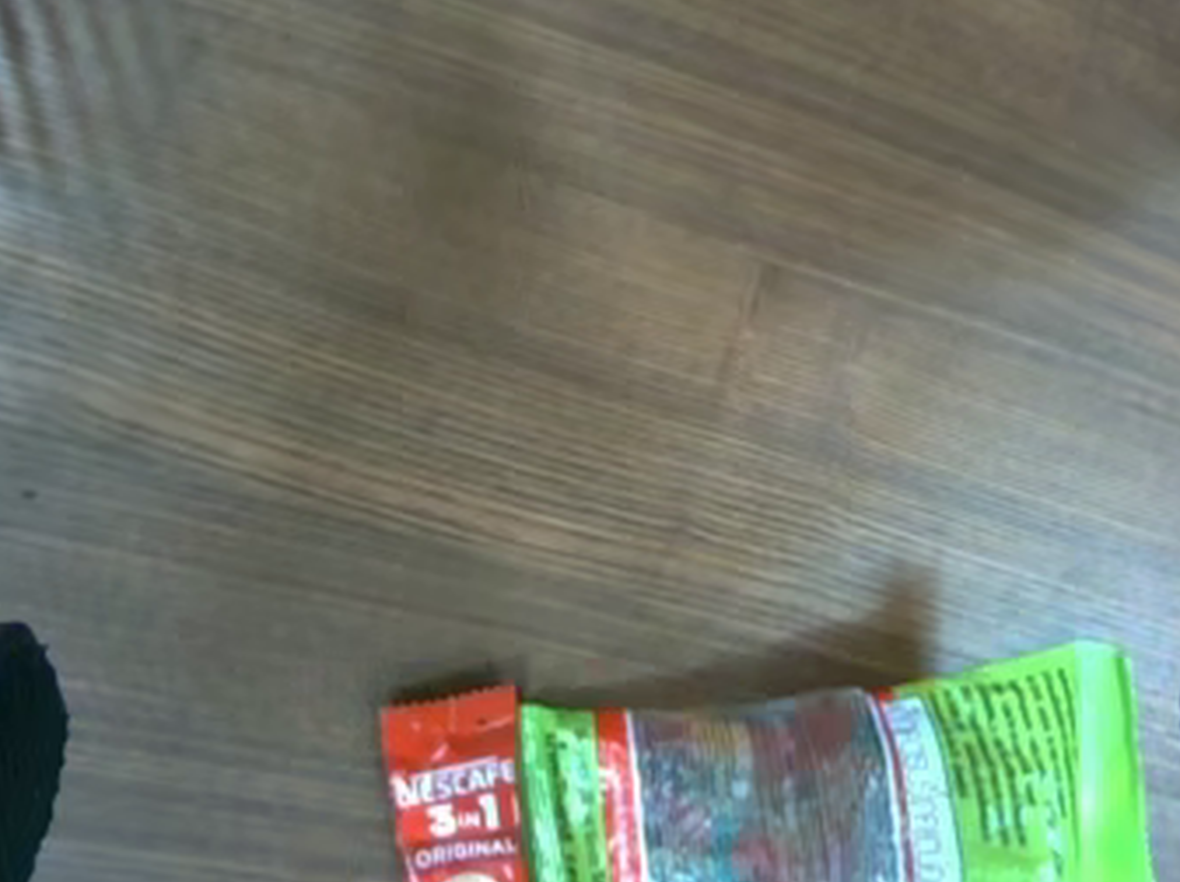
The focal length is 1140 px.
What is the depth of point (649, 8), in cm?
33.0
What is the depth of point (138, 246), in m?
0.281
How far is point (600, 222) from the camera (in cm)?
31.8
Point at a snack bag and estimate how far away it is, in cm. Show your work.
Location: (933, 792)
Endpoints: (512, 777), (1139, 777)
Apparent size = 1139 − 512 = 627 px
Real size ≈ 16.7 cm
Distance from the camera = focal length × real size ÷ apparent size = 1140 × 16.7 ÷ 627 = 30.4 cm
